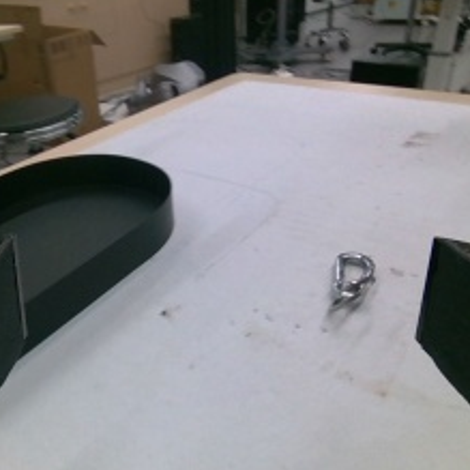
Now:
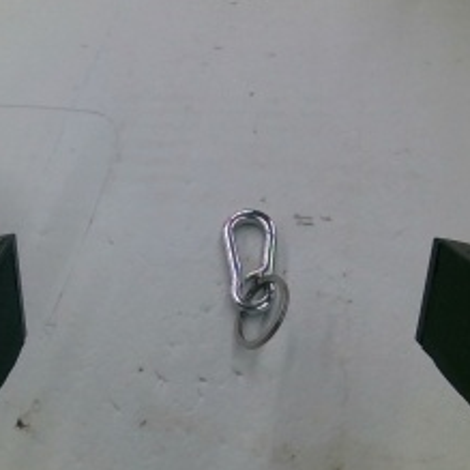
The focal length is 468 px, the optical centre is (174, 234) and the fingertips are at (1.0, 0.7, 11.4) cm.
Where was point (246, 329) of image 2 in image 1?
[337, 310]
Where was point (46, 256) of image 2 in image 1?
[209, 246]
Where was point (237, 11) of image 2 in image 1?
[380, 170]
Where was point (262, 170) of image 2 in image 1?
[374, 242]
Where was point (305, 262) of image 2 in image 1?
[392, 292]
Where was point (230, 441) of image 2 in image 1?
[307, 359]
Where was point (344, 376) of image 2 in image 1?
[404, 351]
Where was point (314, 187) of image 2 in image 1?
[409, 258]
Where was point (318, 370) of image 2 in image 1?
[384, 342]
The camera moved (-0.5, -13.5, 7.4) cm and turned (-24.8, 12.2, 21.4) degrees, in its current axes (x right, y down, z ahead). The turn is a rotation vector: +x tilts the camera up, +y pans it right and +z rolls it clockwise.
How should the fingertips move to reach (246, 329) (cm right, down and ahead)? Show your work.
Same point in image 1: (337, 310)
Lens distortion: small
Corrected for the turn = (337, 310) rotated by (24.8, -12.2, -21.4) degrees = (215, 62)
Shift in y = 62 - 329 = -267 px
Pixels from centre = 62 - 234 = -172 px
Depth = (focal length * move down - pixels from centre * move ahead) / shift = (468 * (-13.5) - (-172) * 7.4) / (-267) = (-6318 - (-1272.8)) / (-267) = -5045.2 / (-267) = 18.9 cm
Right of the camera = (x - centre x) * depth / focal length = (246 - 174) * 18.9 / 468 = 2.9 cm
Down from the camera = (y - centre y) * depth / focal length = (329 - 234) * 18.9 / 468 = 3.8 cm
From the fingertips = (right, down, depth) - fingertips = (2.9, 3.8, 18.9) - (1.0, 0.7, 11.4) = (1.9, 3.1, 7.5) cm
Between the fingers? no
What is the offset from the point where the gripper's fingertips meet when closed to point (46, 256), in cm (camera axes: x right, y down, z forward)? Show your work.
Same point in image 1: (209, 246)
Lens distortion: small
Corrected for the turn = (209, 246) rotated by (24.8, -12.2, -21.4) degrees = (70, 40)
Shift in y = 40 - 256 = -216 px
Pixels from centre = 40 - 234 = -194 px
Depth = (focal length * move down - pixels from centre * move ahead) / shift = (468 * (-13.5) - (-194) * 7.4) / (-216) = (-6318 - (-1435.6)) / (-216) = -4882.4 / (-216) = 22.6 cm
Right of the camera = (x - centre x) * depth / focal length = (46 - 174) * 22.6 / 468 = -6.2 cm
Down from the camera = (y - centre y) * depth / focal length = (256 - 234) * 22.6 / 468 = 1.1 cm
From the fingertips = (right, down, depth) - fingertips = (-6.2, 1.1, 22.6) - (1.0, 0.7, 11.4) = (-7.2, 0.4, 11.2) cm
Between the fingers? no
